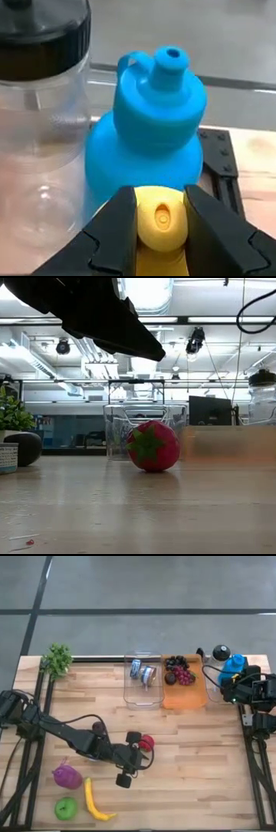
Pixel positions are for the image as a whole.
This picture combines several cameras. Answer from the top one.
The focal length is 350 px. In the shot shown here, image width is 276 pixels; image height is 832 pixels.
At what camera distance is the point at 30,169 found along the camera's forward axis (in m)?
0.211

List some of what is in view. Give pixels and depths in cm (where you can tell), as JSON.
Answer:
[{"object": "blue bottle", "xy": [151, 139], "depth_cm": 17.6}, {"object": "clear jar", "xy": [15, 117]}]

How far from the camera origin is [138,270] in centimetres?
9.5

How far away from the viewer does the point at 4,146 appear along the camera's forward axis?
0.192 metres

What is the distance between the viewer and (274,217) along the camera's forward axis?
34.7 cm

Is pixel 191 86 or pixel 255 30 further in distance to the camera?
pixel 255 30

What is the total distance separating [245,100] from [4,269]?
1.665 meters

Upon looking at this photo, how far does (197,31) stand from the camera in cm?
208.7

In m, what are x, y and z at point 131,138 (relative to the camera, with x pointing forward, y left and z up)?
(0.182, 0.004, 0.000)

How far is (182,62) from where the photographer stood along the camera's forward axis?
16.2cm

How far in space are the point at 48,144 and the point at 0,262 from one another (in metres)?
0.122

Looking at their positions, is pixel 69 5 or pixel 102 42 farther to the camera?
pixel 102 42

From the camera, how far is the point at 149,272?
95mm

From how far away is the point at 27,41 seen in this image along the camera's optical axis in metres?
0.144

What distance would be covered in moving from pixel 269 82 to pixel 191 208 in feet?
6.385

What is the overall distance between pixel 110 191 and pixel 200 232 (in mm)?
121

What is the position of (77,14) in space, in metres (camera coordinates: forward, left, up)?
(0.159, 0.028, 0.056)

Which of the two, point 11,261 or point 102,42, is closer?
point 11,261
